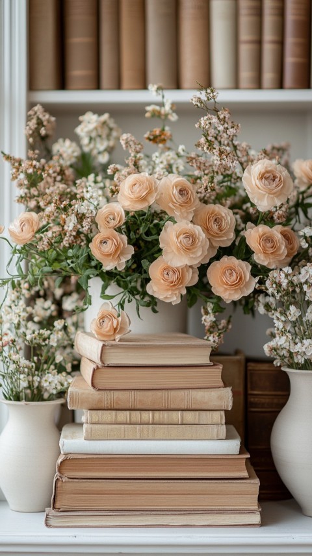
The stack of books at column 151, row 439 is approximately 24.7 cm in width.
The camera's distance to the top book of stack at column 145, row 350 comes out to 103.5 cm.
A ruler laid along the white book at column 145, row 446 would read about 20.4 cm.
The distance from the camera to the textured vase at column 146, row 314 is 111.4 cm.
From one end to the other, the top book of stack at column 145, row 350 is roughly 15.4 cm.
